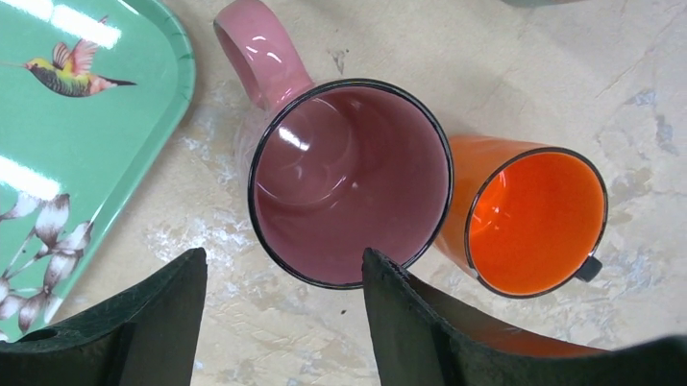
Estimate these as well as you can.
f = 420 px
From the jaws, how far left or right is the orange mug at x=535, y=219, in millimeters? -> 165 millimeters to the right
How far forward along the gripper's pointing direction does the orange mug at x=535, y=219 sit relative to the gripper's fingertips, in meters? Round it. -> 0.10 meters
